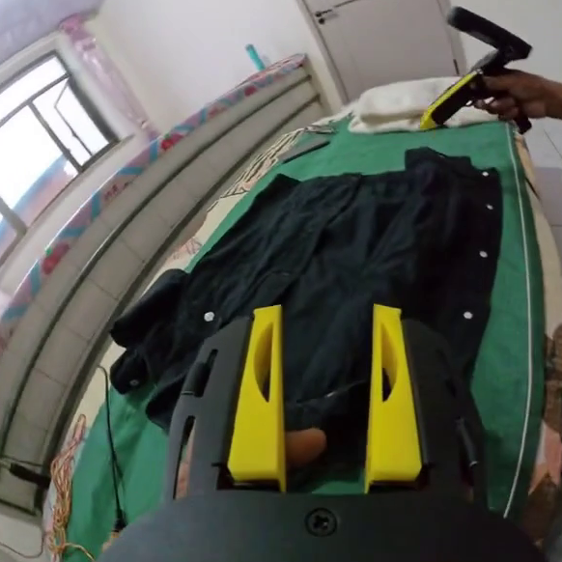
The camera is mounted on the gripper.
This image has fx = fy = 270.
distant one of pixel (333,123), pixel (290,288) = pixel (333,123)
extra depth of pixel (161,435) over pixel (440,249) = 8.5 cm
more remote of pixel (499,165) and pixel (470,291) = pixel (499,165)
